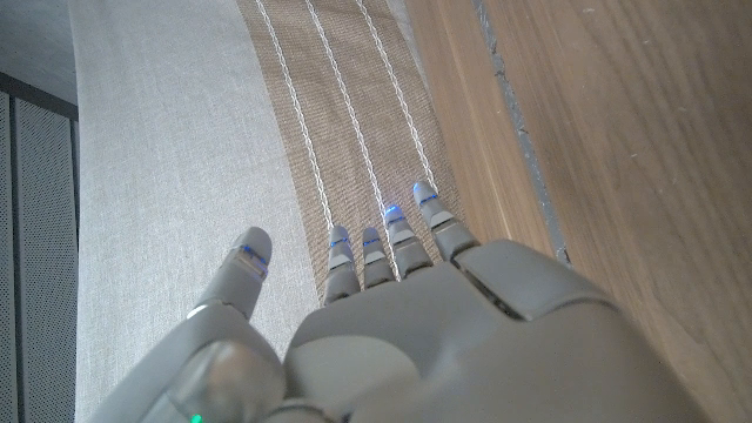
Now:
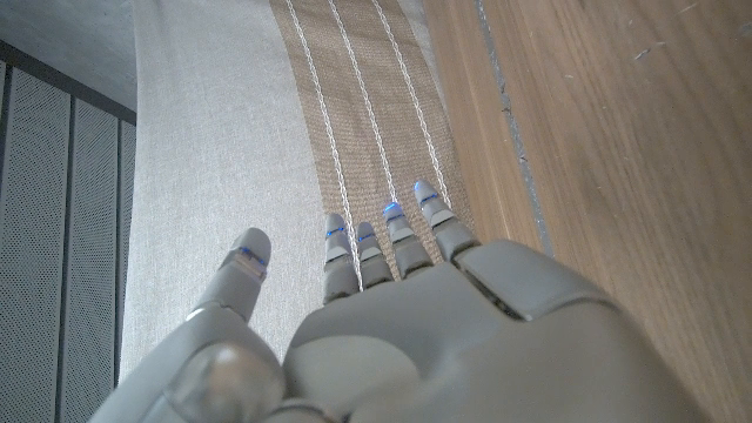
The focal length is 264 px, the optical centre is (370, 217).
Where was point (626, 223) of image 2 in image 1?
[679, 200]
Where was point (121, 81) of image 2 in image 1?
[68, 77]
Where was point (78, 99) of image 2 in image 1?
[18, 99]
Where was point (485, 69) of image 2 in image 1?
[471, 30]
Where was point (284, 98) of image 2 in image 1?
[248, 83]
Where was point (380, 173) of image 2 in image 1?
[359, 161]
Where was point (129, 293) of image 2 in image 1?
[81, 315]
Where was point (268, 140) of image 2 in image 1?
[232, 132]
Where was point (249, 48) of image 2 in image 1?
[205, 29]
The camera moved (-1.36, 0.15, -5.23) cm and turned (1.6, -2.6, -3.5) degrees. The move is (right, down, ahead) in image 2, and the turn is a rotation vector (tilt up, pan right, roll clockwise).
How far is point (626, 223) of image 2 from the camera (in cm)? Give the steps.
In image 1: (679, 200)
Lens distortion: small
Without the rotation = (679, 200) rotated by (-1.6, 2.6, 3.5) degrees = (709, 227)
Parallax in x = 709 - 626 = 83 px
Pixels from centre = 709 - 370 = 339 px
Depth = (focal length · move right - pixels from centre · move ahead) / parallax = (264 · (-1.36) - 339 · (-5.23)) / 83 = (-359.04 - (-1772.97)) / 83 = 1413.93 / 83 = 17.0 cm
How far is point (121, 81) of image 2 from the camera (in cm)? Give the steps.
In image 1: (68, 77)
Lens distortion: small, but non-square pixels can throw off triangulation
Depth by eye ≈ 115.7 cm
